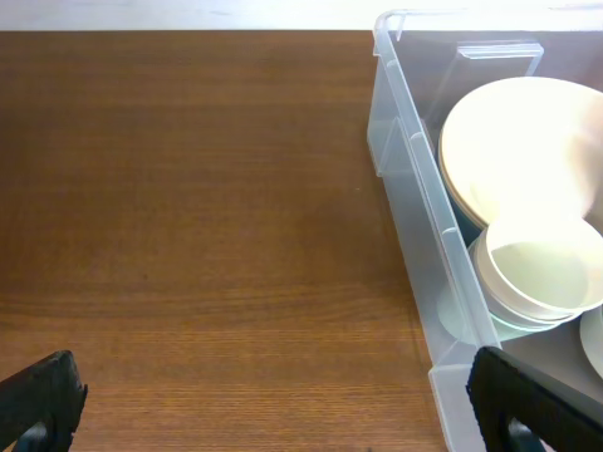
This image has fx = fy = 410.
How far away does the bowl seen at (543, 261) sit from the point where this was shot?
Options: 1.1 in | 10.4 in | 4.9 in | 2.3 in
10.4 in
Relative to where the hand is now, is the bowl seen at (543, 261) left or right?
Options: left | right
right
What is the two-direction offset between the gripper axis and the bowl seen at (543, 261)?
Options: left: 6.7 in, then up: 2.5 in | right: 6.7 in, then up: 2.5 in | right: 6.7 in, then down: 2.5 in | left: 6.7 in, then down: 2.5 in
right: 6.7 in, then down: 2.5 in
